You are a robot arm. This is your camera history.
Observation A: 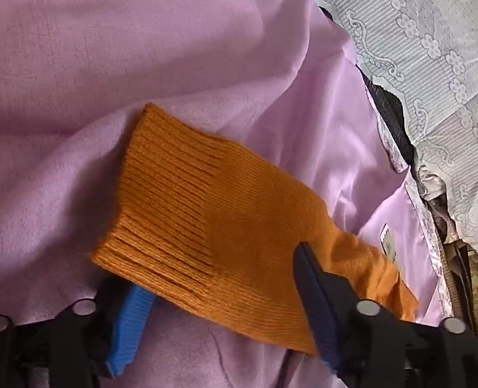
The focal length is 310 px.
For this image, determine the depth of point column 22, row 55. Approximately 3.8 inches
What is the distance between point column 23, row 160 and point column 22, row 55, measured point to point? Approximately 2.0 inches
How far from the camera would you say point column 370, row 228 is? Approximately 12.9 inches
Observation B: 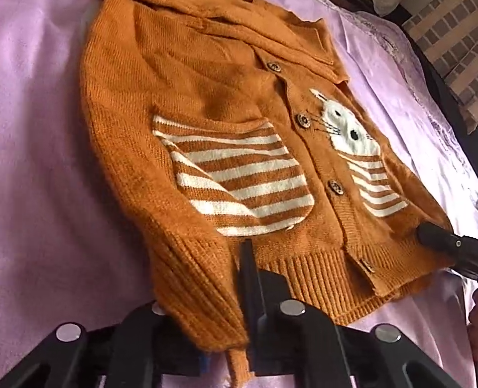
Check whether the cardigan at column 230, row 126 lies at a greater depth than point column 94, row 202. Yes
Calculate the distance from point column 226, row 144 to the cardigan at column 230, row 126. Approximately 0.6 inches
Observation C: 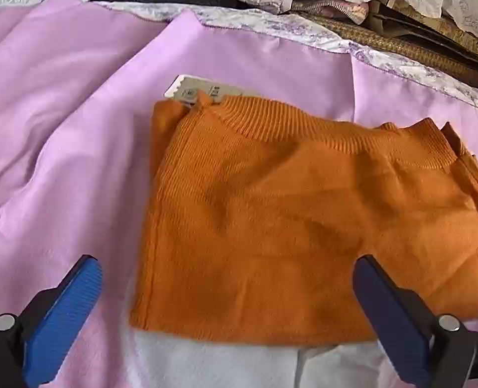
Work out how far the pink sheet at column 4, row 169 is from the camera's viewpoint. Approximately 6.8 inches
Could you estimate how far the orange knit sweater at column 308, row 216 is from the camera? Approximately 7.2 inches
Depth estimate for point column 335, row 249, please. Approximately 6.7 inches
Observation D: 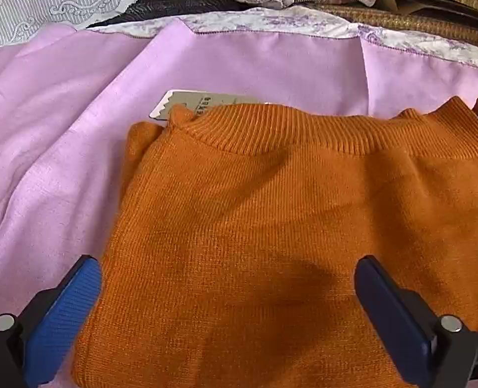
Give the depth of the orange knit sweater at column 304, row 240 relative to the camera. Approximately 5.6 inches
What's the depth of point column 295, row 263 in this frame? Approximately 5.3 inches
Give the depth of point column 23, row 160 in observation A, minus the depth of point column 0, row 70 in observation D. -8.8 inches
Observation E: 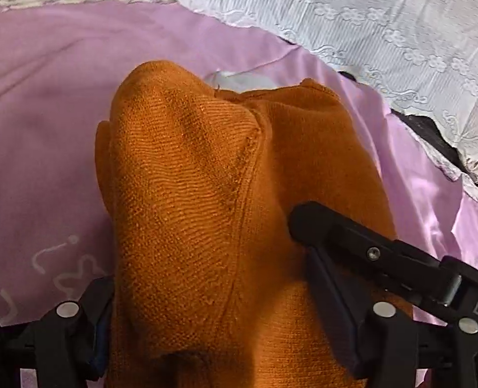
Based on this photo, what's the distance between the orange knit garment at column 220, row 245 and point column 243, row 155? Approximately 1.6 inches
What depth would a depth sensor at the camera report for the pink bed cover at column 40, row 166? Approximately 7.0 inches
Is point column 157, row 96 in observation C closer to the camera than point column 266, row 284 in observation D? No
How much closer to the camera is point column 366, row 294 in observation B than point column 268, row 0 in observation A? 6.4 inches
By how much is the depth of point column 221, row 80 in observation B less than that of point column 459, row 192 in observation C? 1.3 inches
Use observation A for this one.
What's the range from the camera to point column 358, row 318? Approximately 3.0 inches
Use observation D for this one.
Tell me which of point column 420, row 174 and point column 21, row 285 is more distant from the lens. Point column 420, row 174
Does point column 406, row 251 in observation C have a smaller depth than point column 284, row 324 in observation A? No
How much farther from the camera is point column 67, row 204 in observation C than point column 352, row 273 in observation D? 1.7 inches
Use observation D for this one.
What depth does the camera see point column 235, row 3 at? Approximately 18.4 inches
